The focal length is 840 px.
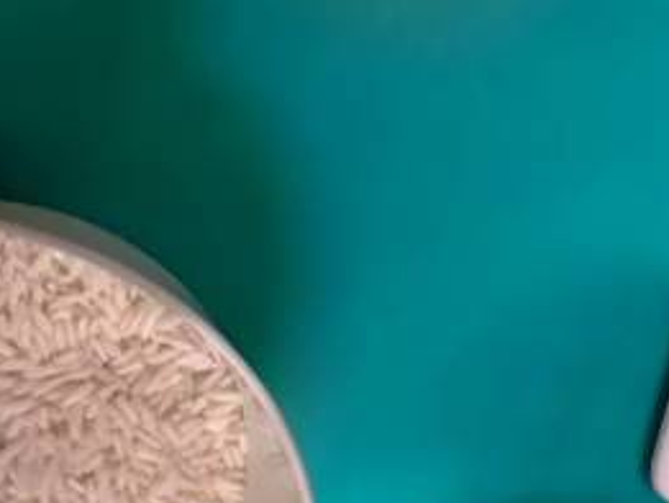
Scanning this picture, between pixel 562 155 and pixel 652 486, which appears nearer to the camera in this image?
pixel 562 155

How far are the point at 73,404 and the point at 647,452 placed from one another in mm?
132

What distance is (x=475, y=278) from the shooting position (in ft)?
0.577

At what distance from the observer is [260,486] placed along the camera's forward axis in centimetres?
15.7

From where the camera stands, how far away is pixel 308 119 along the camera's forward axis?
0.160m

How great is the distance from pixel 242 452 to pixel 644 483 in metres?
0.101

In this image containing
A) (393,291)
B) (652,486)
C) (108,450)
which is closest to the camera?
(108,450)

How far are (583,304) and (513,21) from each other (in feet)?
0.205

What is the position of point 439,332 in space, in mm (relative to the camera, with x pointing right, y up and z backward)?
(22, -17, -179)

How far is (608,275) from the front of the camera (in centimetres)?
18.0

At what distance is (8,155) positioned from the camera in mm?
153

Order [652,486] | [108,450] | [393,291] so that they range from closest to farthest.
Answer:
[108,450], [393,291], [652,486]

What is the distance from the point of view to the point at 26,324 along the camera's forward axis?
0.143 metres

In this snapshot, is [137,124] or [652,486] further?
[652,486]

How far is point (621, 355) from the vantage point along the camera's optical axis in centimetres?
18.7

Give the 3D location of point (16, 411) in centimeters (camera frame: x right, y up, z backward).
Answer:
(-5.6, -2.8, -14.5)

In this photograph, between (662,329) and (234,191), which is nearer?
(234,191)

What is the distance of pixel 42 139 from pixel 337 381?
77mm

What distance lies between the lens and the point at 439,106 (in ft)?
0.533

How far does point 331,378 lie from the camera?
179 mm

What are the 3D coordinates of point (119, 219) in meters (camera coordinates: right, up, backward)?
(-0.041, 0.006, -0.160)

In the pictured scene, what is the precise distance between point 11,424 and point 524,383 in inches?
4.21

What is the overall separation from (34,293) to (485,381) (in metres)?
0.097
